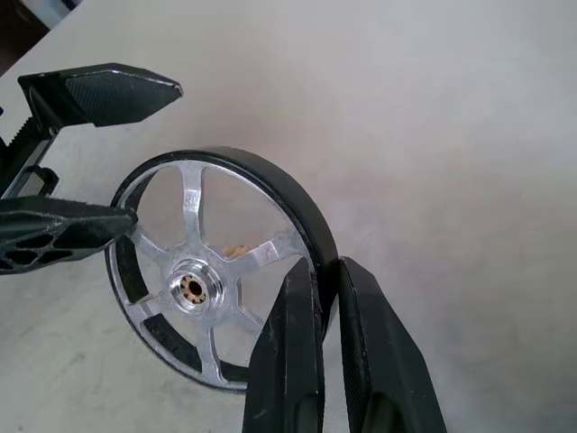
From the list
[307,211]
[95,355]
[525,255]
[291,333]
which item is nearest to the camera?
[291,333]

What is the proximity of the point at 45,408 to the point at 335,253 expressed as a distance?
0.184 meters

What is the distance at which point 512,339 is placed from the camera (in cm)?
12.0

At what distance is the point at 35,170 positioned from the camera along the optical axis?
0.142 meters

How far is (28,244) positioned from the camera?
0.348 ft

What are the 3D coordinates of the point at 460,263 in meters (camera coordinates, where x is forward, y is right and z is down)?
(0.139, 0.069, 0.019)

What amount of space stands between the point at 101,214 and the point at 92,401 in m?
0.113

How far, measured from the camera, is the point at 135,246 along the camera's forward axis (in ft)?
0.414

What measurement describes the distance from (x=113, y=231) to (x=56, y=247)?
0.056ft

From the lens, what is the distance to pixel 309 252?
8.9cm

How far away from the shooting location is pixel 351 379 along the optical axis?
0.068 metres

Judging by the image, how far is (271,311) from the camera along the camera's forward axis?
7.8 cm

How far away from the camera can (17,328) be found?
0.714 feet

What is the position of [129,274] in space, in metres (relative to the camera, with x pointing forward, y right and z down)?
(0.127, -0.056, 0.021)

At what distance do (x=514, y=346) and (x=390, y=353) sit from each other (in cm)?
8.1

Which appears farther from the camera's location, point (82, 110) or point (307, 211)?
point (82, 110)

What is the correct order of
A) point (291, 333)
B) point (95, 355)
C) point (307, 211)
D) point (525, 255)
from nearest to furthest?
1. point (291, 333)
2. point (307, 211)
3. point (525, 255)
4. point (95, 355)

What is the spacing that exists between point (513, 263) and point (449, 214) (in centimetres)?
3.1

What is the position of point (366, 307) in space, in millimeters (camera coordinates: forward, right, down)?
(75, 17, 19)

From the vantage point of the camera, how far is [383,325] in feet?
0.233

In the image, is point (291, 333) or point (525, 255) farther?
point (525, 255)

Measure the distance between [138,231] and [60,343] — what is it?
131 millimetres

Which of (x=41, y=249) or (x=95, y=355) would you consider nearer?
(x=41, y=249)
